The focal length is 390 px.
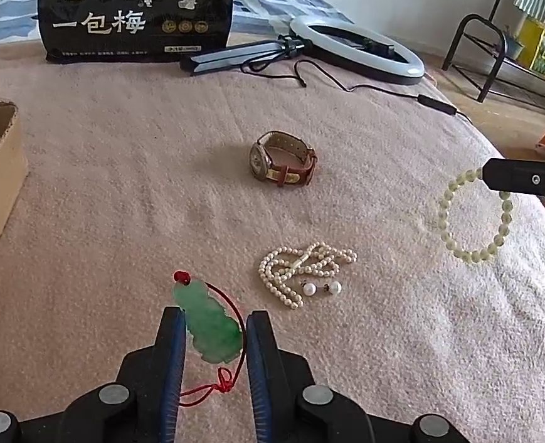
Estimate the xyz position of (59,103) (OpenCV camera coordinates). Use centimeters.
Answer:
(-21.5, -12.3, 33.9)

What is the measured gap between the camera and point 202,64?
0.427 metres

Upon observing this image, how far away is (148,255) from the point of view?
0.246 m

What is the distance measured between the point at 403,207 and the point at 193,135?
8.21 inches

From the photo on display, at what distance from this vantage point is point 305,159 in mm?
359

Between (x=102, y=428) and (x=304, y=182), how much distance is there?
0.290 metres

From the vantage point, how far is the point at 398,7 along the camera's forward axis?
5.773 feet

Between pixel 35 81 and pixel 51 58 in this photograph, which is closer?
pixel 35 81

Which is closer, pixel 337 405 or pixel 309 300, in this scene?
pixel 337 405

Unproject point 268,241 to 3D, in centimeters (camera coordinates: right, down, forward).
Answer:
(-0.3, 1.4, 28.2)

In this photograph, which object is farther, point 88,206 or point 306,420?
point 88,206

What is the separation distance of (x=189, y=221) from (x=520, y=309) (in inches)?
12.16

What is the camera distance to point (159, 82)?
408mm

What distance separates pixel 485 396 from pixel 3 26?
80.5cm

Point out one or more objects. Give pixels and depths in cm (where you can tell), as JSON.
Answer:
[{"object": "green jade pendant", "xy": [209, 326], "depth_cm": 12.0}, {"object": "pearl necklace", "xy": [303, 270]}, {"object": "black snack bag", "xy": [137, 6], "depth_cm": 38.6}, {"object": "brown-strapped watch", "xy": [284, 158]}, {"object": "ring light", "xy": [356, 47]}]

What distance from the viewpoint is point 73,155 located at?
0.294m

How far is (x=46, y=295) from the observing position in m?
0.204

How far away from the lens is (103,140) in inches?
12.44
